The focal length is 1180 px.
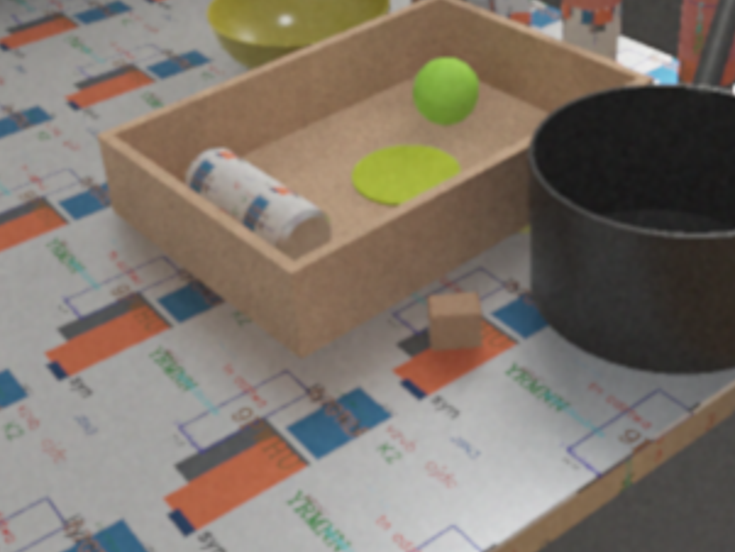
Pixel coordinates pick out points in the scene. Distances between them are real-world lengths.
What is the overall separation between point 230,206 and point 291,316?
13.9 centimetres

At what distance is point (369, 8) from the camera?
1.20 meters

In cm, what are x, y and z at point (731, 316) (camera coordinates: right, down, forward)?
(23.5, 2.5, 76.0)

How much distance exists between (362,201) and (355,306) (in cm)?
15.9

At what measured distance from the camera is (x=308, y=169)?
101.9 cm

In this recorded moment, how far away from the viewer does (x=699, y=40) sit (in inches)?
40.44

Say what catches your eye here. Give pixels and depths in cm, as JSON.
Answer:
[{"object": "coaster", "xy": [401, 174], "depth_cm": 99.7}, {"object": "pot", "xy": [675, 186], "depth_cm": 92.1}]

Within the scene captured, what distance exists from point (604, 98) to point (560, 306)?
171mm

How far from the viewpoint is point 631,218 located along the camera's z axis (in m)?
0.93

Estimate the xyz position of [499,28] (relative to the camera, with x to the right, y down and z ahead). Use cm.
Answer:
(12.2, -22.9, 107.3)

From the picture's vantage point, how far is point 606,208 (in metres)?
0.93

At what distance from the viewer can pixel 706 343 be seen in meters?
0.77

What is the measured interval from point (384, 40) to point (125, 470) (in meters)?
0.51

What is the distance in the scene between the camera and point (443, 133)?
105.6cm

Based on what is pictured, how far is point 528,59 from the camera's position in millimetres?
1062
